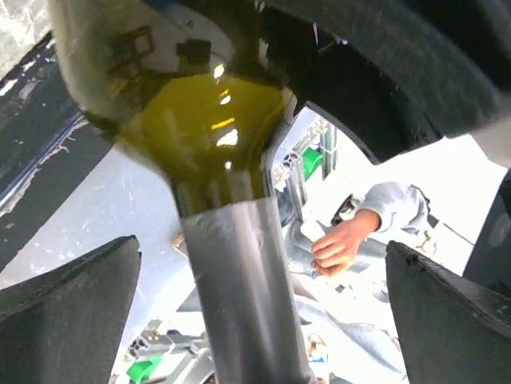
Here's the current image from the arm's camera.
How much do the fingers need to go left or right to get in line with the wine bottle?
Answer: left by 1.5 cm
